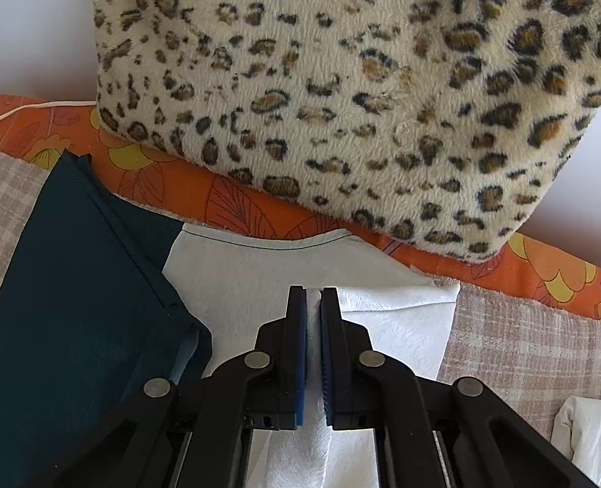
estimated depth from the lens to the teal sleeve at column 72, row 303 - 0.176 m
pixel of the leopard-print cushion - column 357, row 60
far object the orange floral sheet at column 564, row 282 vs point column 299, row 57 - the orange floral sheet at column 564, row 282
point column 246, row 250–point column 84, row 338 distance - 0.128 m
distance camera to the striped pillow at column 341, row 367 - not found
